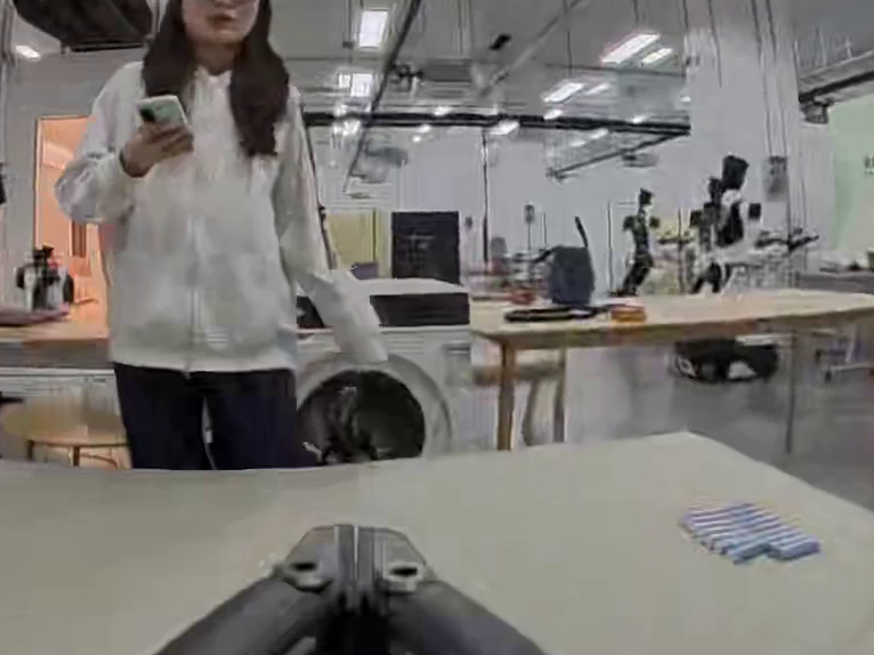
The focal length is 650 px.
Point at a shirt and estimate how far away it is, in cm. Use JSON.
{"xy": [210, 242], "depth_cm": 119.6}
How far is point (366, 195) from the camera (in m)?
8.937
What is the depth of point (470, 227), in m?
8.986
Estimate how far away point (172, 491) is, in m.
1.011
